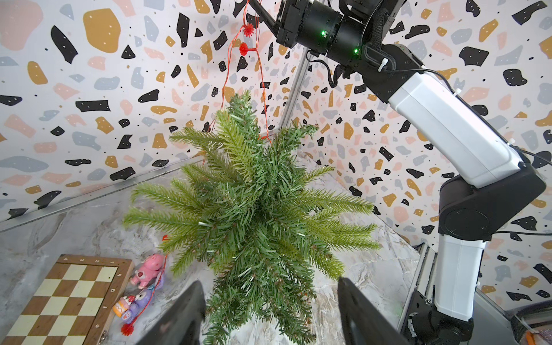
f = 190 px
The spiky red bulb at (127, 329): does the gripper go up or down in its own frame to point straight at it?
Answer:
Go down.
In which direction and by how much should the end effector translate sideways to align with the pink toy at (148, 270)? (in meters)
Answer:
Maybe 0.252m to the left.
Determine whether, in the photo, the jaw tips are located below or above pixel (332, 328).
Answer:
The jaw tips appear above pixel (332, 328) in the photo.
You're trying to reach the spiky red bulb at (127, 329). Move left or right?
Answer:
The answer is left.
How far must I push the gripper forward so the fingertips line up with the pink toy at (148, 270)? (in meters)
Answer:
Roughly 0.210m ahead of the tips.
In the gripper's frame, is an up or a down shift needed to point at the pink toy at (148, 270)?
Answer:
You'd move down.
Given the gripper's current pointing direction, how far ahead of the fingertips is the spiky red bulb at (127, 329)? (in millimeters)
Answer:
I'd say 132mm.
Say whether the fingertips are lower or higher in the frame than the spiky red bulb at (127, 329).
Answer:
The fingertips are higher in the frame.
